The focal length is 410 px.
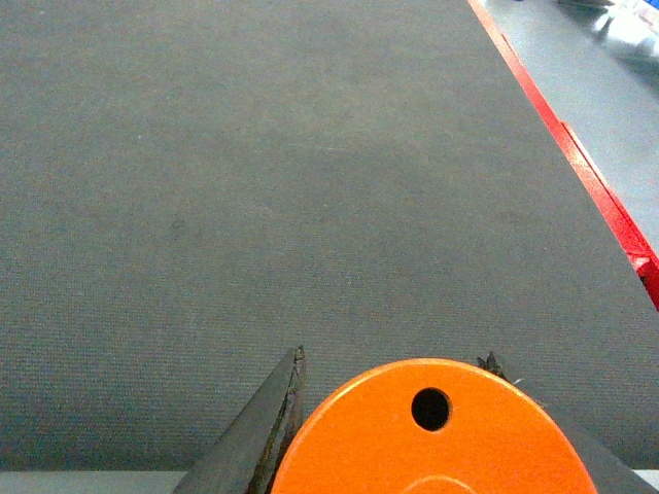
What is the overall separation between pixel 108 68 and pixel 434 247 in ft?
1.26

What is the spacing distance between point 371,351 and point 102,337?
164 millimetres

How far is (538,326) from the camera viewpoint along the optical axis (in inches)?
11.75

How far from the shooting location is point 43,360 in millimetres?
235

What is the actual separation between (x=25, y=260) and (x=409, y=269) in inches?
10.36

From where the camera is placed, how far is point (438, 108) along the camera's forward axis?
19.17 inches

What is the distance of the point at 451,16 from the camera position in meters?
0.71

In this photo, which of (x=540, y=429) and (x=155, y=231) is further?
(x=155, y=231)

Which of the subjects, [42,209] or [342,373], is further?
[42,209]

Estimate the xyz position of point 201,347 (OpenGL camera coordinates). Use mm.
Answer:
(-82, -56, -251)

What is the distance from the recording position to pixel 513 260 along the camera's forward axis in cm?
33.8

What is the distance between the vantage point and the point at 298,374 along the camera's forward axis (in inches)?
3.45

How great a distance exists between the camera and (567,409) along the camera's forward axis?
0.26 m

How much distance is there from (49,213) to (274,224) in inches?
6.32

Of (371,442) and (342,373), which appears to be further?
(342,373)

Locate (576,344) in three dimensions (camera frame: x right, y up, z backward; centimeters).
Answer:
(17.2, -6.3, -29.4)

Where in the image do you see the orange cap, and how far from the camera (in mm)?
(438,438), 62 mm

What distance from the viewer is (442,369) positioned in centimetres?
6.6
